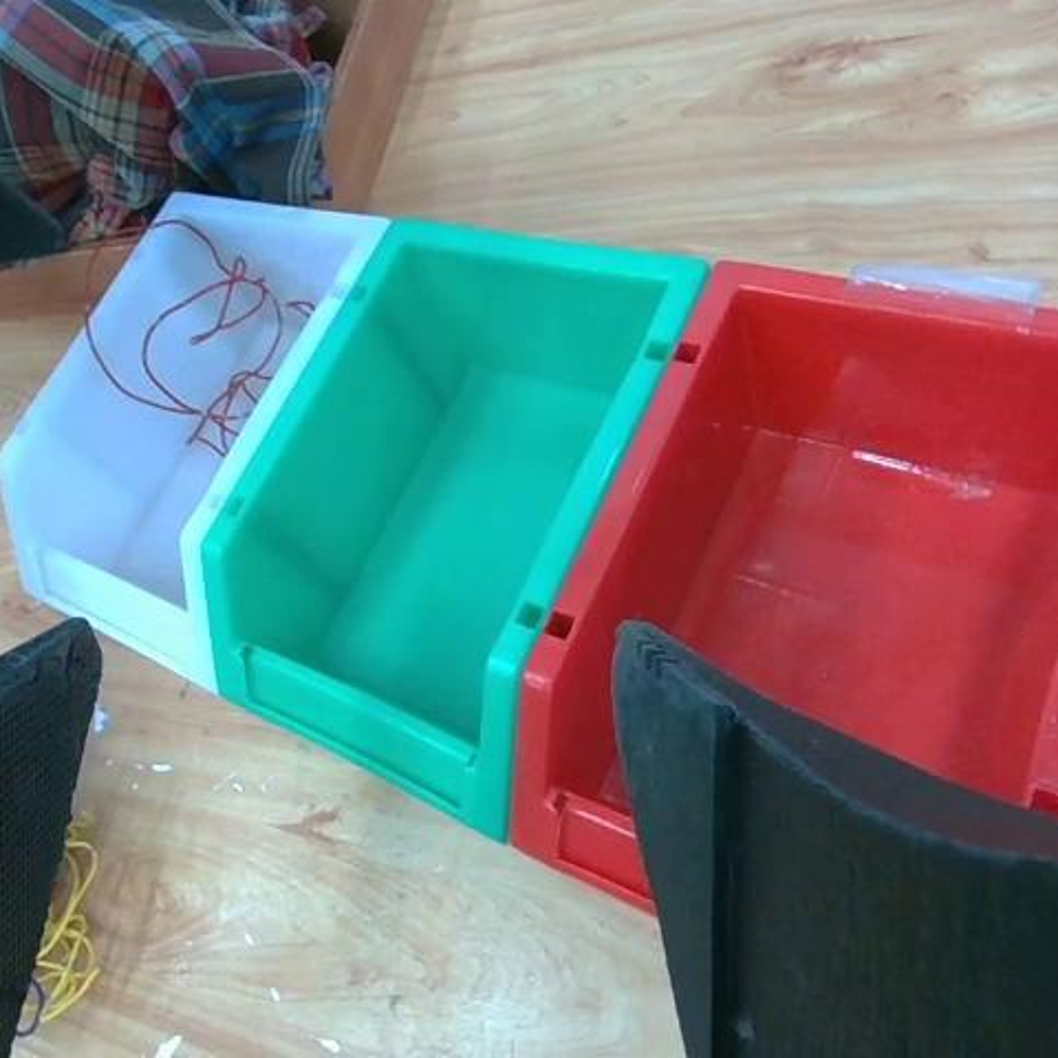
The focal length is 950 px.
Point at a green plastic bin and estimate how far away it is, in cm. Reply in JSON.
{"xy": [393, 538], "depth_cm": 38.0}
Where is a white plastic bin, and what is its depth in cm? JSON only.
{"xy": [113, 472], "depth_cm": 42.1}
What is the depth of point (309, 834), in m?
0.341
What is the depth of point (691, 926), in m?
0.111
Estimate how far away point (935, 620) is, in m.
0.288
